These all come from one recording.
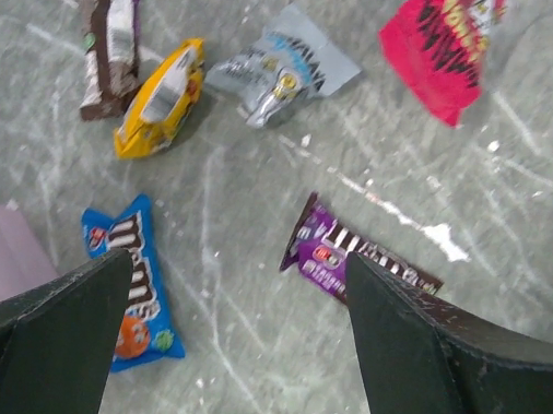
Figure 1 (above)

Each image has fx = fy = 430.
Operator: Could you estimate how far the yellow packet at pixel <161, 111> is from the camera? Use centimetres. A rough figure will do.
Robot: Its depth is about 32 centimetres.
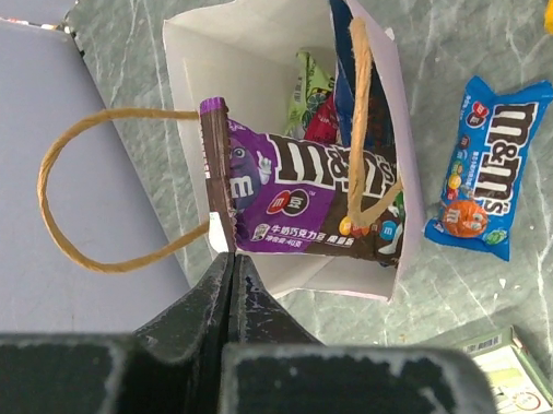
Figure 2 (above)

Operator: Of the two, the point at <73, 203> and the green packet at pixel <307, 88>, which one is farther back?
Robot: The farther one is the point at <73, 203>.
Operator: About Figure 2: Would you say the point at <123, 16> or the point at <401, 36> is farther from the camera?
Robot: The point at <123, 16> is the farther one.
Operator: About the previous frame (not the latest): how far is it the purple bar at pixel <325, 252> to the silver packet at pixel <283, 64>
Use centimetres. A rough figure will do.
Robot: That's roughly 14 centimetres.
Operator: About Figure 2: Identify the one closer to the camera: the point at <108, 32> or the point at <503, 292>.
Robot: The point at <503, 292>, by the look of it.
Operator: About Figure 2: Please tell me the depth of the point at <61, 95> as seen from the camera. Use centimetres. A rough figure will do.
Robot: Close to 52 centimetres.
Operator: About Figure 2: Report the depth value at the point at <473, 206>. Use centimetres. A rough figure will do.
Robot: Depth: 33 centimetres.
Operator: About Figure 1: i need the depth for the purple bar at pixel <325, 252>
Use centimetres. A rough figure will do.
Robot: Roughly 30 centimetres.
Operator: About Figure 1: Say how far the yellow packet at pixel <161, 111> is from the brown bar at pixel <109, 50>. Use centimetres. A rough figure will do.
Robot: I get 7 centimetres.
